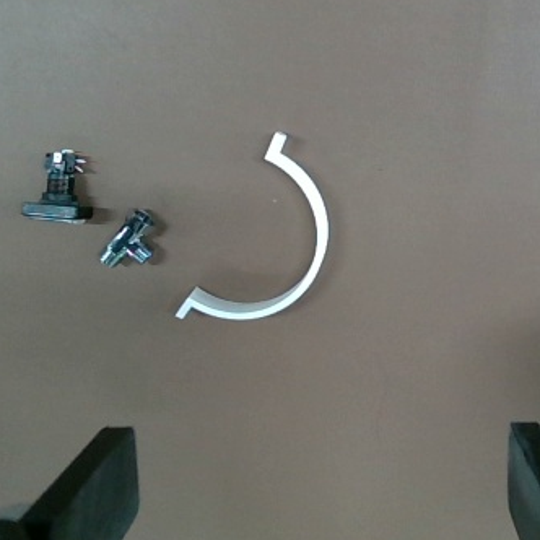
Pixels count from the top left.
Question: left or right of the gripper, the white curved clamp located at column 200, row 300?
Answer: I'm going with left.

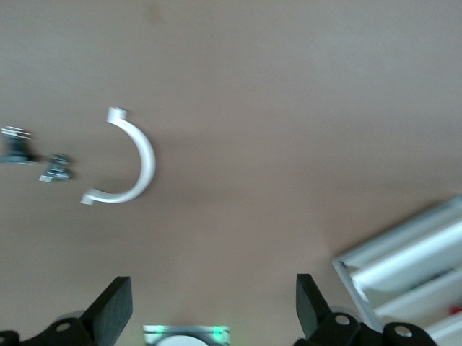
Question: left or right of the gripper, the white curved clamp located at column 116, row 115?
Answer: I'm going with left.

